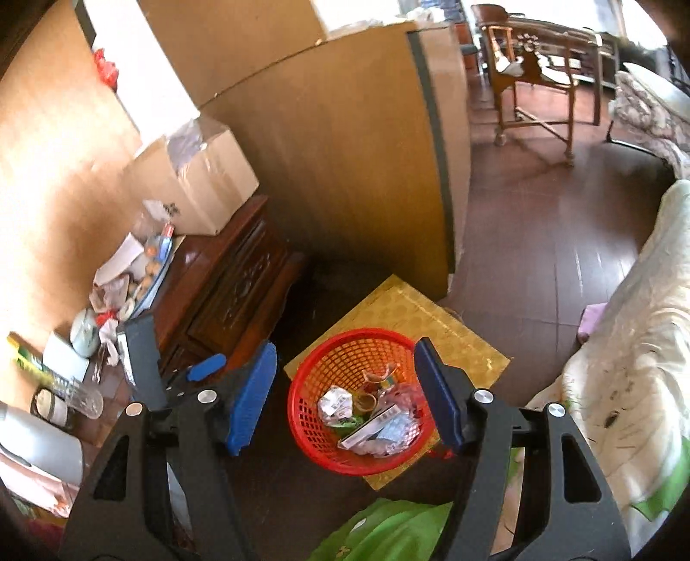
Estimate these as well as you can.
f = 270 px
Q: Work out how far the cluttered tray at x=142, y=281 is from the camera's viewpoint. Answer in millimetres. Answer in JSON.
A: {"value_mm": 524}
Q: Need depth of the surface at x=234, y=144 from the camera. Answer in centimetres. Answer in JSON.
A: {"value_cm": 53}
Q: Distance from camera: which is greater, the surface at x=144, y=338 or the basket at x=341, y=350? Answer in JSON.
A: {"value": "basket at x=341, y=350"}
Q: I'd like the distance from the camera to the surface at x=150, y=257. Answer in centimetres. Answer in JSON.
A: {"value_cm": 57}
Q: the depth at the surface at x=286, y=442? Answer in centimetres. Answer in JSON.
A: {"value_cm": 63}
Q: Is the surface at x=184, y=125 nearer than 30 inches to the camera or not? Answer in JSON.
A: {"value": true}
